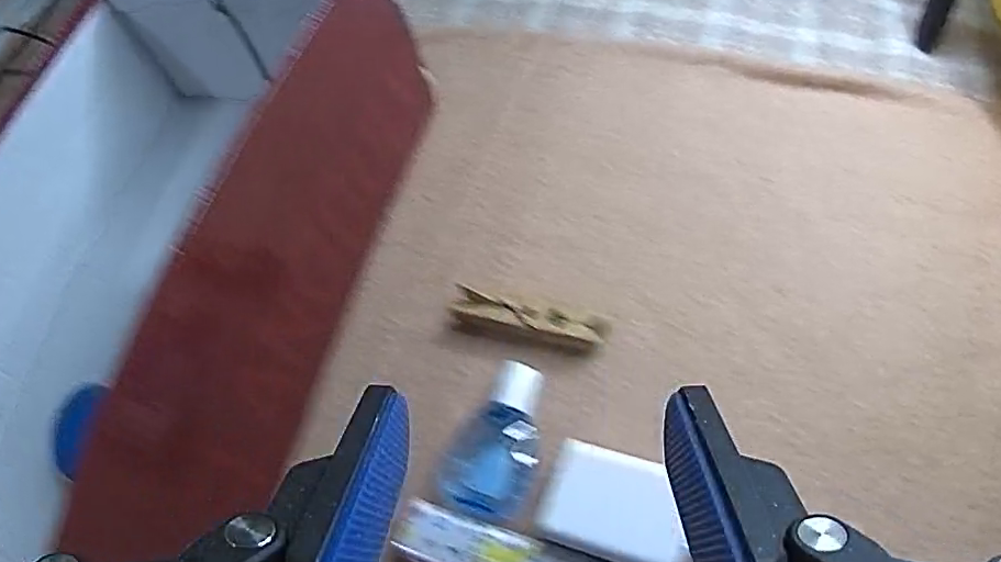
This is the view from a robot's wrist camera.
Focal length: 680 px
Question: How wide should I open the fingers to get around the small blue bottle in cm?
Answer: Maybe 3 centimetres.

Question: If I'm looking through this camera, how far away is the small blue bottle in cm?
Answer: Roughly 23 centimetres from the viewpoint.

